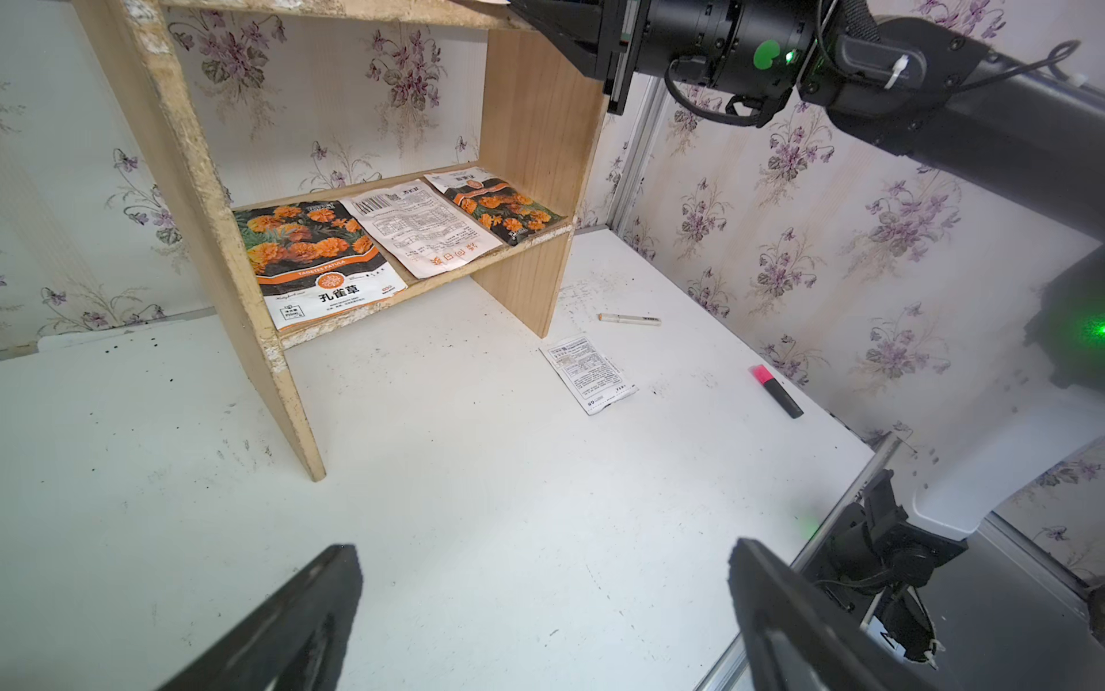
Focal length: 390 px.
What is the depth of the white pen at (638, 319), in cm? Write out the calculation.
Real span ≈ 13.1 cm
Opposite edges: (598, 316), (661, 322)
Apparent span = √((661 - 598)² + (322 - 316)²) = 63 px
Distance from the camera = focal length · real span / apparent span = 390 · 13.1 / 63 = 81.1 cm
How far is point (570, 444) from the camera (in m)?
0.552
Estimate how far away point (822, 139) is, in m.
0.689
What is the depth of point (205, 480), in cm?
42.5
